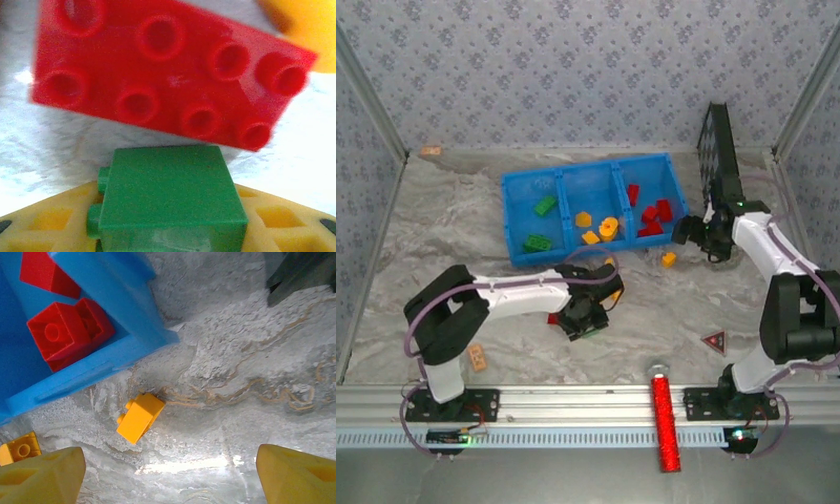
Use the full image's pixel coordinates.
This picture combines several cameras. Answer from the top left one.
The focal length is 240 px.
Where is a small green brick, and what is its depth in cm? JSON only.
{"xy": [169, 194], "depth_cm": 6.8}
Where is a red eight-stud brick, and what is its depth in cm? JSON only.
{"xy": [166, 78], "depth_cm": 5.6}
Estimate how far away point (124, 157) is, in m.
0.082
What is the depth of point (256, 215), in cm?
6.5
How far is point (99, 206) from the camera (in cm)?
7.2
